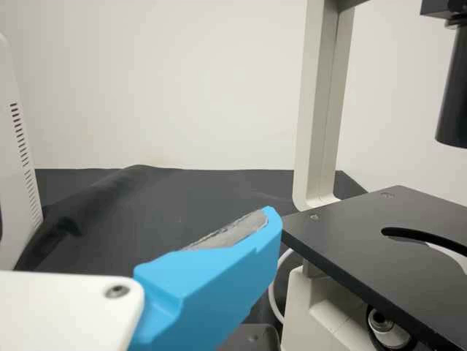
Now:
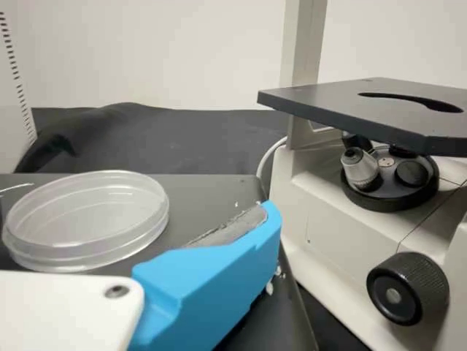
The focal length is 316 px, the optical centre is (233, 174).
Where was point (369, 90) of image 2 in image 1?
[393, 221]
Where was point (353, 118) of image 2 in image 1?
[385, 302]
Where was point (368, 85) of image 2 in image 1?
[387, 209]
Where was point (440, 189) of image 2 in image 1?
out of view
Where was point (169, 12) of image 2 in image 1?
[180, 87]
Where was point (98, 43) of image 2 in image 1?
[110, 114]
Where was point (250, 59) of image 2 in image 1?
[257, 129]
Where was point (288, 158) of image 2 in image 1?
[306, 286]
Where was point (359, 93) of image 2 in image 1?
[382, 230]
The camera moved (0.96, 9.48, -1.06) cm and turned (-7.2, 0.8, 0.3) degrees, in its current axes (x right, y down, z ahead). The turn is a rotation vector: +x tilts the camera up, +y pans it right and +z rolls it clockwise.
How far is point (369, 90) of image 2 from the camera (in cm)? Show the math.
Match in image 1: (393, 221)
Lens distortion: small
Corrected for the turn = (393, 221) rotated by (7.2, -0.8, -0.3) degrees = (386, 180)
Disparity in y = 180 − 90 = 90 px
Pixels from centre = 180 − 174 = 6 px
Depth = (focal length × move down − pixels from centre × move ahead) ÷ disparity = (316 × 9.48 − 6 × (-1.06)) ÷ 90 = (2995.68 − (-6.36)) ÷ 90 = 3002.04 ÷ 90 = 33.4 cm
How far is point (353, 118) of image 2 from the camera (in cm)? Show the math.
Match in image 1: (385, 302)
Lens distortion: small
Corrected for the turn = (385, 302) rotated by (7.2, -0.8, -0.3) degrees = (374, 256)
Disparity in y = 256 − 118 = 138 px
Pixels from centre = 256 − 174 = 82 px
Depth = (focal length × move down − pixels from centre × move ahead) ÷ disparity = (316 × 9.48 − 82 × (-1.06)) ÷ 138 = (2995.68 − (-86.92)) ÷ 138 = 3082.6 ÷ 138 = 22.3 cm
